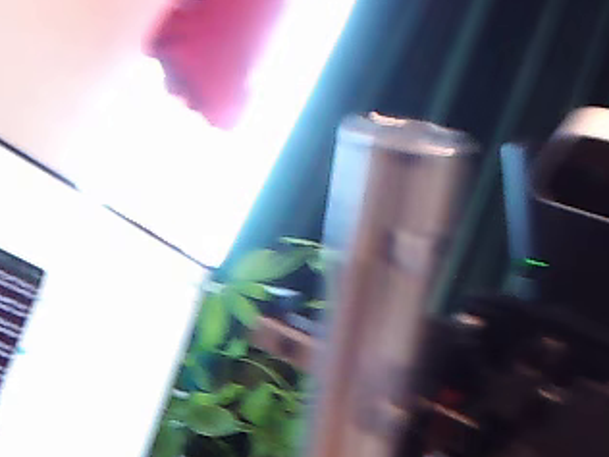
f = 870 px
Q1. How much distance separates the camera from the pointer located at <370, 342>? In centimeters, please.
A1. 12.9 cm

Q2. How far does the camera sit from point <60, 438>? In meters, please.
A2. 0.657 m

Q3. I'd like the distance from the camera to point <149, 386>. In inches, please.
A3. 28.6 in

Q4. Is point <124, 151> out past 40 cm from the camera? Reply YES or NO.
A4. YES

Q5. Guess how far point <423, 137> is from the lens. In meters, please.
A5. 0.112 m

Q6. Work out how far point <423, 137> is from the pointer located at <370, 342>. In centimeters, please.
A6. 3.3 cm

